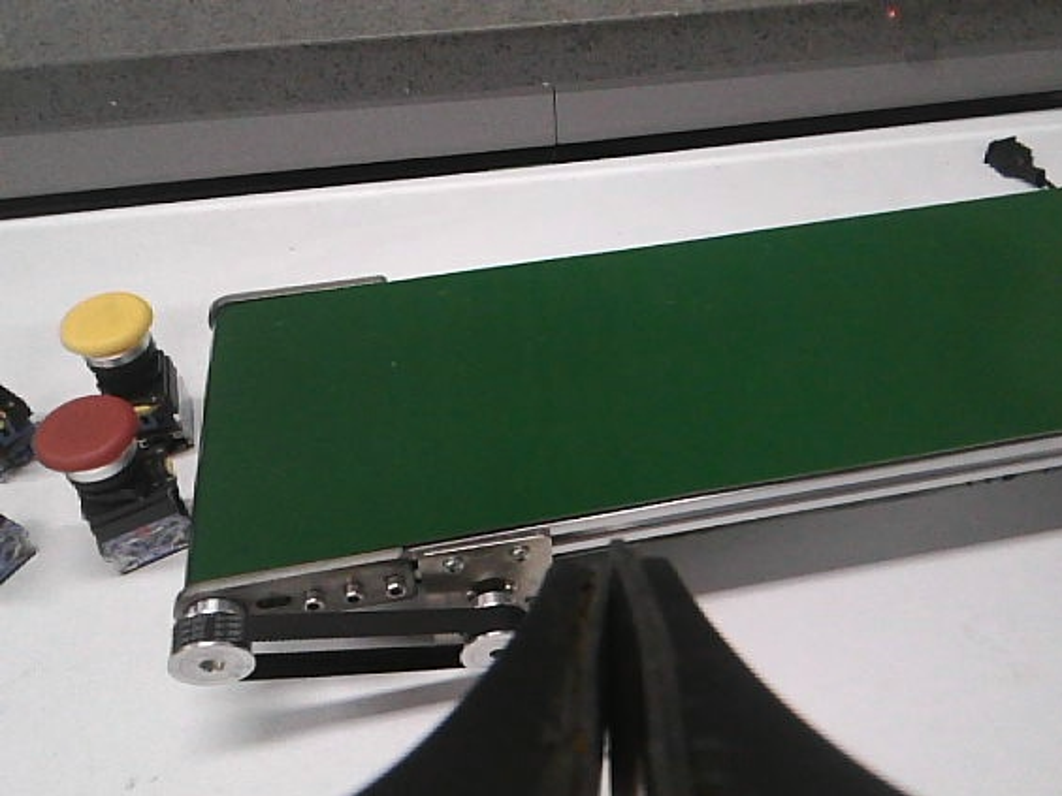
the yellow button at <106, 324> real width - 4 cm.
